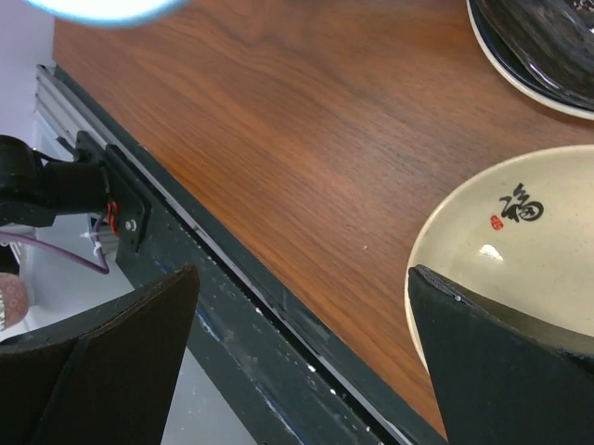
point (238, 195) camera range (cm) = 31.5
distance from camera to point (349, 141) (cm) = 23.9
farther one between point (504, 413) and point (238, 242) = point (238, 242)
